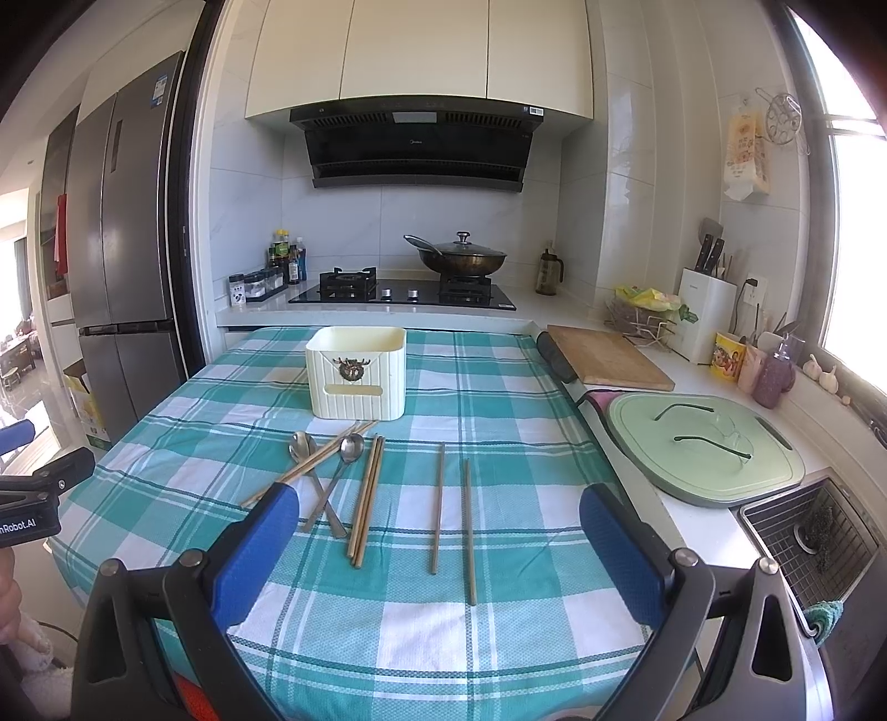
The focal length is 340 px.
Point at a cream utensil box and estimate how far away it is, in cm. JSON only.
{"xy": [355, 364], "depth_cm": 51.1}
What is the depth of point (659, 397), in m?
0.52
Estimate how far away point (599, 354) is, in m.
0.67
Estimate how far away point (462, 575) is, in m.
0.31
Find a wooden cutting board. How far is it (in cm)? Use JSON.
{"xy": [602, 359], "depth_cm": 65.1}
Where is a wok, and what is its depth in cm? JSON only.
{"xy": [460, 256], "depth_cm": 104.3}
